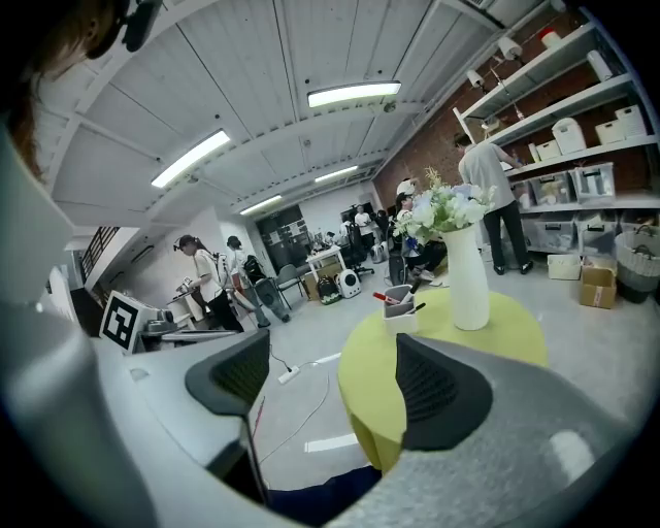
Depth reading at the point at <302, 178>?
Answer:
About 3.85 meters from the camera.
Estimate depth: the holder at <399, 309>.
Answer:
0.40 meters from the camera.
What's the depth of the point at <277, 328> in this frame?
Answer:
2.13 meters from the camera.
Now determine: the point at <411, 144> or the point at <327, 322>, which is farther from the camera?
Answer:
The point at <411, 144> is more distant.
Please report the distance between the lens and the point at <383, 288>.
Answer:
It's roughly 2.19 meters from the lens.
Depth reading at the point at <283, 189>?
Answer:
The depth is 3.85 meters.
Where along the depth axis is the point at <276, 305>, counting from the camera?
Answer:
Somewhere near 2.25 meters.
